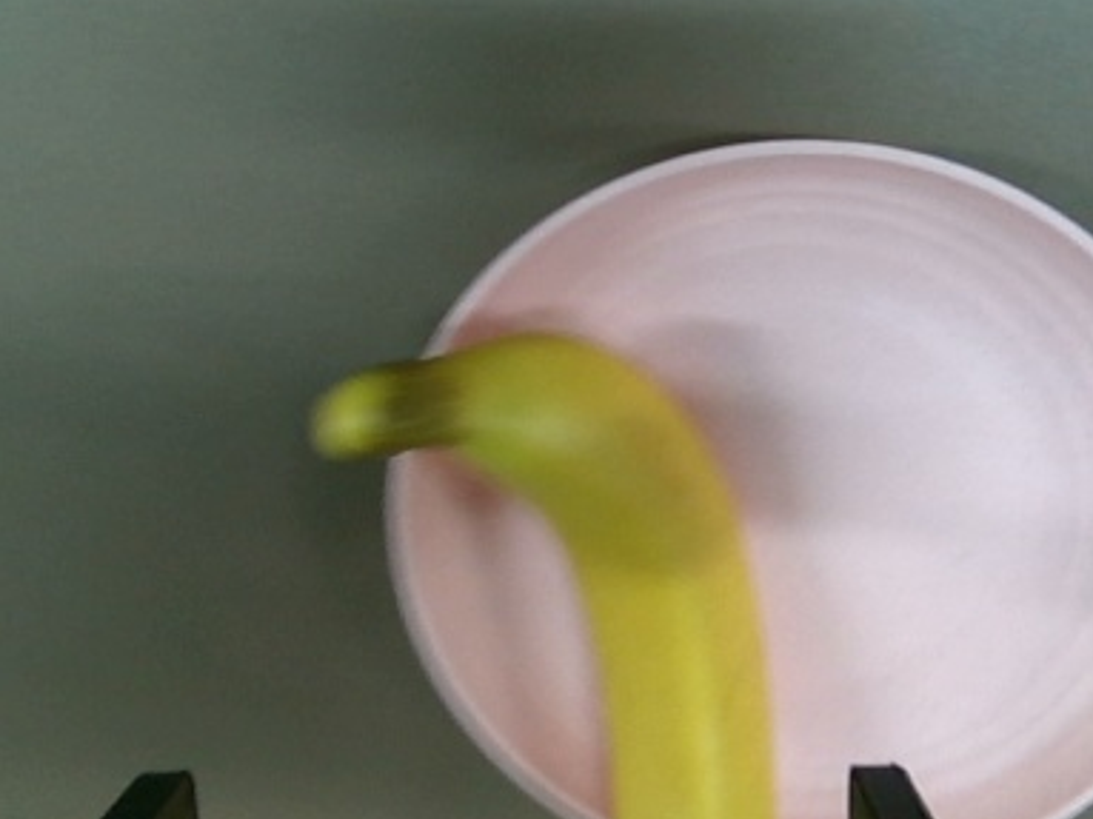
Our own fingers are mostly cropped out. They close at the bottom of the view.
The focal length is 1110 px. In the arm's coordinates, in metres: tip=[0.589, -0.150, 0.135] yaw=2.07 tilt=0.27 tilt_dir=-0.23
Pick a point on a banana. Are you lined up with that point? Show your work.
Banana: at (666, 637)
Going straight down, the gripper lands at: (621, 519)
Gap right in the image ≈ 0.010 m
Gap up in the image ≈ -0.030 m
Image right, in the arm's axes = (cos(yaw), sin(yaw)) = (cos(2.07), sin(2.07)) = (-0.479, 0.878)
Image up, in the arm's axes = (-sin(yaw), cos(yaw)) = (-0.878, -0.479)
Move = gap right × image right + gap up × image up = 0.010 × (-0.479, 0.878) + (-0.030) × (-0.878, -0.479) = (0.022, 0.023) m
Target = tip + move = (0.589, -0.150) + (0.022, 0.023) = (0.611, -0.127) m
Length of the move = √(0.022² + 0.023²) = 0.032 m
Lined up (within 0.02 m)? 0.032 ≥ 0.02, so no
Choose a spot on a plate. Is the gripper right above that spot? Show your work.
Plate: at (966, 472)
Going straight down, the gripper lands at: (621, 519)
Gap right in the image ≈ 0.081 m
Gap up in the image ≈ -0.001 m
Image right, in the arm's axes = (cos(yaw), sin(yaw)) = (cos(2.07), sin(2.07)) = (-0.479, 0.878)
Image up, in the arm's axes = (-sin(yaw), cos(yaw)) = (-0.878, -0.479)
Move = gap right × image right + gap up × image up = 0.081 × (-0.479, 0.878) + (-0.001) × (-0.878, -0.479) = (-0.038, 0.072) m
Target = tip + move = (0.589, -0.150) + (-0.038, 0.072) = (0.551, -0.078) m
Length of the move = √((-0.038)² + 0.072²) = 0.081 m
Lined up (within 0.02 m)? 0.081 ≥ 0.02, so no
